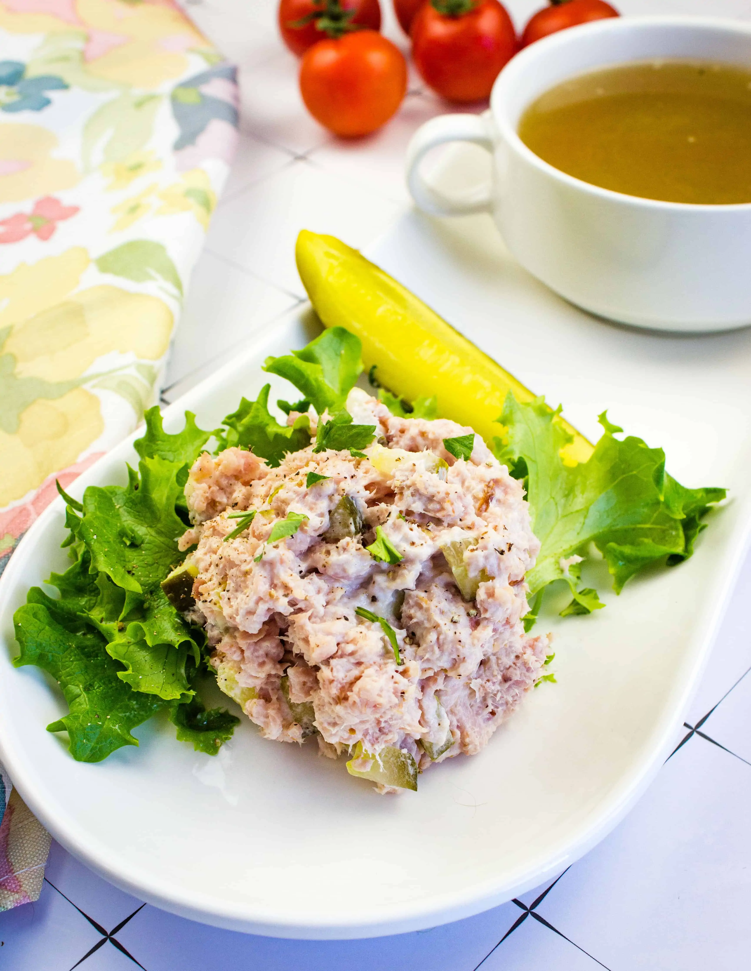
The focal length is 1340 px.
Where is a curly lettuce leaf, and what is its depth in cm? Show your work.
Location: (124, 607)
Opposite edges: (101, 758), (150, 409)
Apparent size = sqrt((150 - 101)**2 + (758 - 409)**2) = 352 px
Actual size ~ 8.3 cm
Depth = focal length * actual size / apparent size = 1340 * 8.3 / 352 = 31.6 cm
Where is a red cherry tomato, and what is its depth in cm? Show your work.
Location: (353, 82)
Opposite edges: (306, 105), (403, 57)
Apparent size = sqrt((403 - 306)**2 + (105 - 57)**2) = 108 px
Actual size ~ 4.2 cm
Depth = focal length * actual size / apparent size = 1340 * 4.2 / 108 = 52.1 cm
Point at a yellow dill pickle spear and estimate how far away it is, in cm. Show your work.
Location: (411, 340)
Opposite edges: (298, 250), (586, 459)
Apparent size = sqrt((586 - 298)**2 + (459 - 250)**2) = 356 px
Actual size ~ 10.3 cm
Depth = focal length * actual size / apparent size = 1340 * 10.3 / 356 = 38.8 cm
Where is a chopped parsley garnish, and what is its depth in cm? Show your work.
Location: (343, 434)
Opposite edges: (315, 436), (374, 431)
Apparent size = sqrt((374 - 315)**2 + (436 - 431)**2) = 59 px
Actual size ~ 1.4 cm
Depth = focal length * actual size / apparent size = 1340 * 1.4 / 59 = 31.8 cm
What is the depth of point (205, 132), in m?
0.49
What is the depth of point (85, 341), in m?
0.42
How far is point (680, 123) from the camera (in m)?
0.42
